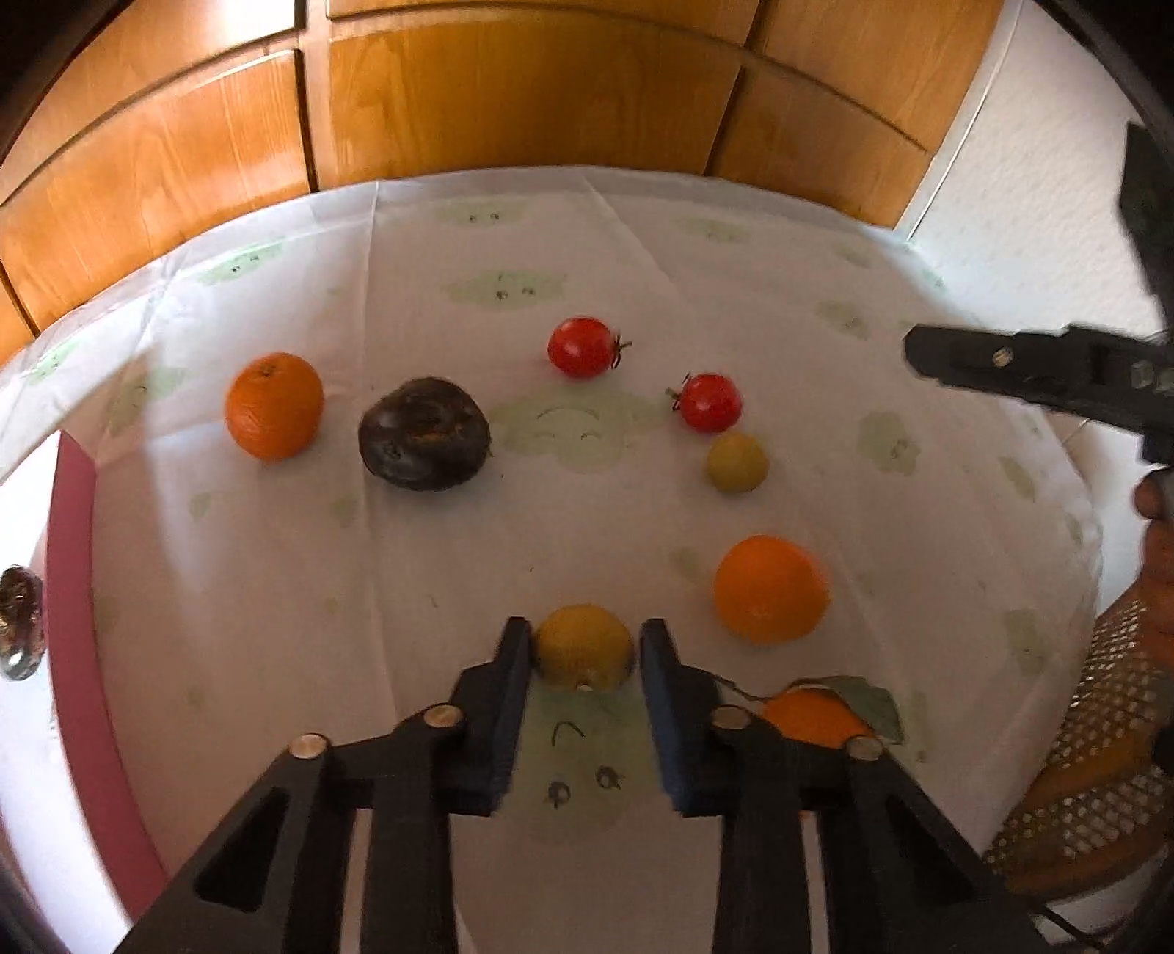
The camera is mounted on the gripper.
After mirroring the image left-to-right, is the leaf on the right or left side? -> left
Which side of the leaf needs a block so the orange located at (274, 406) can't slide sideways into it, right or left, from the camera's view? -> left
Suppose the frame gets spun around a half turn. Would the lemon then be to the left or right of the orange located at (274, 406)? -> left
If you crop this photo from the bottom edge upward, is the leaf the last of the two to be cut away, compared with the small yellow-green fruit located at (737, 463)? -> no
